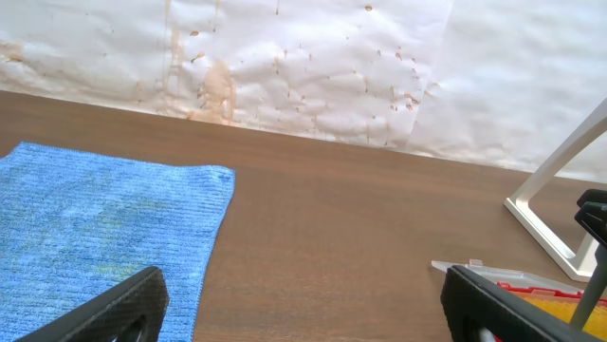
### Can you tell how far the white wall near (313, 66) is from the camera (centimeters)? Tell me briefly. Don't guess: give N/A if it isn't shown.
About 56.7 cm from the camera.

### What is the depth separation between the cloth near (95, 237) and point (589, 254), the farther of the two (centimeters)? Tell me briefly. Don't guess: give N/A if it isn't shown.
My estimate is 6.6 cm.

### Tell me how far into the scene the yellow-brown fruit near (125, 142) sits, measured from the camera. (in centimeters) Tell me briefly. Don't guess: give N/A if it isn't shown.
N/A

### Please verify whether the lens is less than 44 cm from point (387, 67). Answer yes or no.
no

